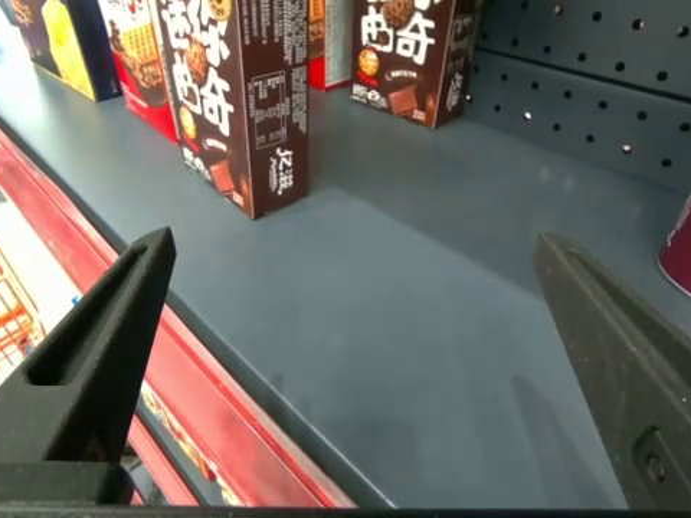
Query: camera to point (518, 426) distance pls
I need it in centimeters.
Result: 19.5 cm.
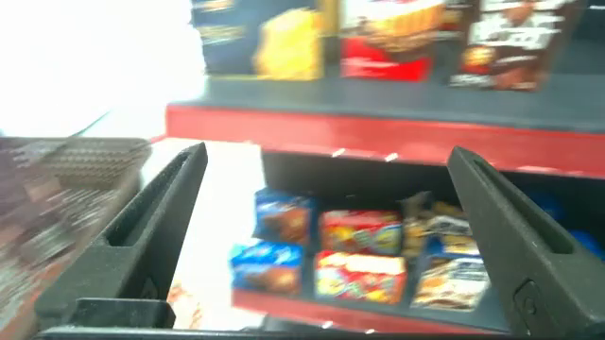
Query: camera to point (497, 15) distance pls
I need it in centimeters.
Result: 30.2 cm.
